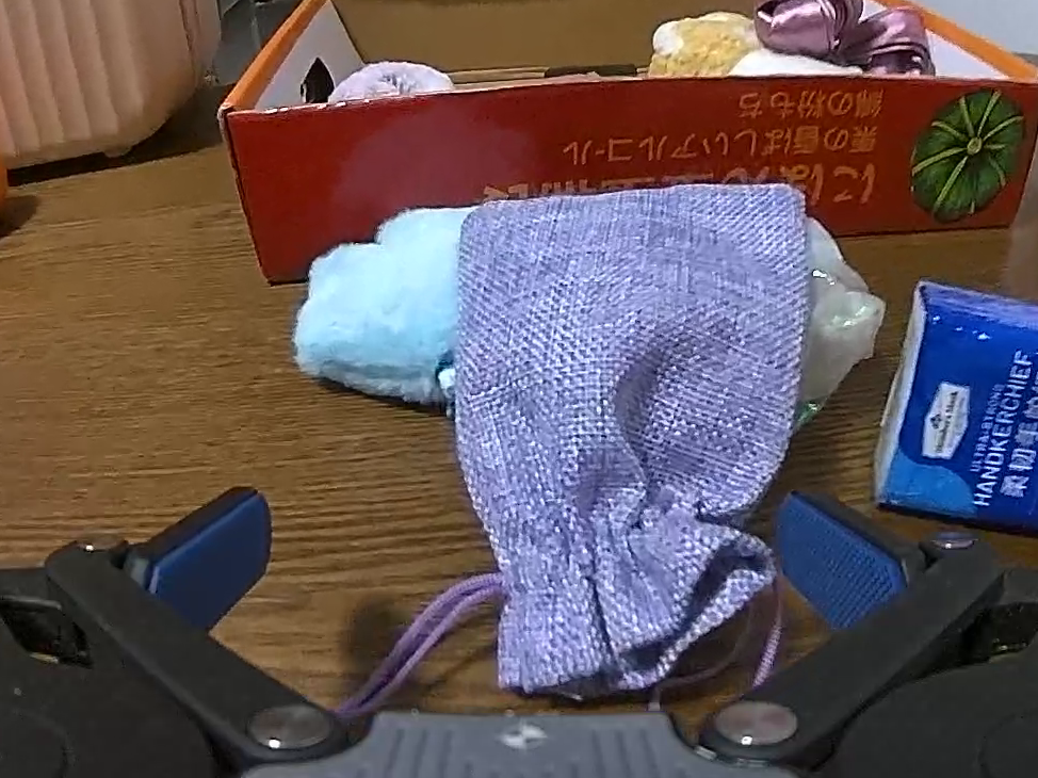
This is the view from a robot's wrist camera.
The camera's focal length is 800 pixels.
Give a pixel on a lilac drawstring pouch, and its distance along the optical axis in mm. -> [628, 396], 164 millimetres
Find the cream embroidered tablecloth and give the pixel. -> I can't find the cream embroidered tablecloth in this picture.
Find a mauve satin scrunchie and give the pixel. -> [836, 18]
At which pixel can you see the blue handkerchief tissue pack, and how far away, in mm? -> [1027, 428], 164 millimetres
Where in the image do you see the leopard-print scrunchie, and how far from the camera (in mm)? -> I can't find the leopard-print scrunchie in this picture.
